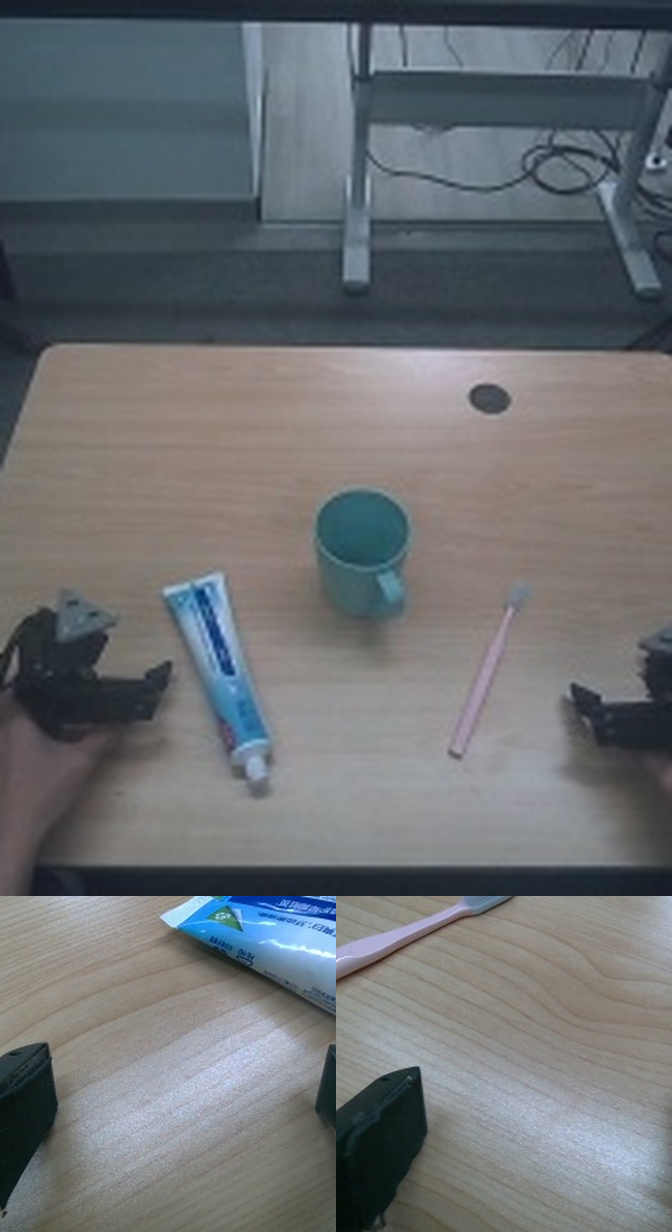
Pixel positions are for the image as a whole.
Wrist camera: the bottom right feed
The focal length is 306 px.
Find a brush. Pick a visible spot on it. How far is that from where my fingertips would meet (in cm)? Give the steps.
Where the fingertips would meet: pixel (558, 1081), depth ≈ 11.2 cm
Brush: pixel (350, 955), depth ≈ 13.0 cm
Forward = object depth − fingertip depth = 13.0 − 11.2 = 1.8 cm
Right of the fingertips ≈ -8.8 cm
Down from the fingertips ≈ -5.3 cm
Total distance = √(forward² + right² + down²) = √(1.8² + (-8.8)² + (-5.3)²) = 10.4 cm
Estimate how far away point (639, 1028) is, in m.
0.12
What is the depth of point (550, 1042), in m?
0.12
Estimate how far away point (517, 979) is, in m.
0.13
